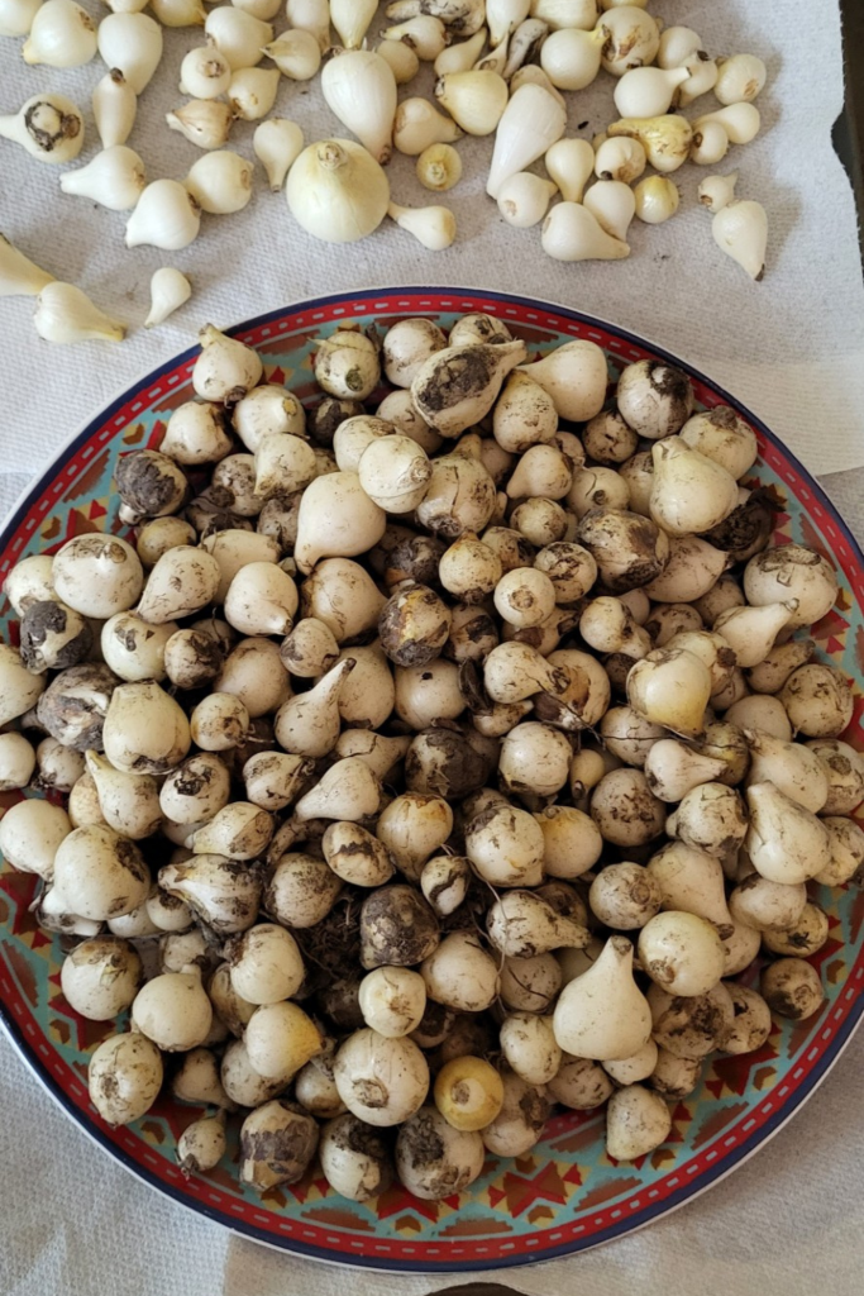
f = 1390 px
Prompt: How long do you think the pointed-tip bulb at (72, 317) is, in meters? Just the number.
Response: 0.029

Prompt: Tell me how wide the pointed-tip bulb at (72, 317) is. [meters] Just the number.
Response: 0.017

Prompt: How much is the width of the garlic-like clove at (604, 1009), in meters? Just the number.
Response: 0.025

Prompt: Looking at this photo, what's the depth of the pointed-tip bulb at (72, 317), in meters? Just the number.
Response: 0.437

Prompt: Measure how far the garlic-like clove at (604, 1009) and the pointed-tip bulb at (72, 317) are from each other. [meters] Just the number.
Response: 0.265

